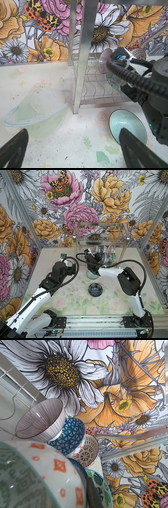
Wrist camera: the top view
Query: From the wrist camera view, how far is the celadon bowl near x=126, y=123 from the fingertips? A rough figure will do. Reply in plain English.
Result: Approximately 320 mm.
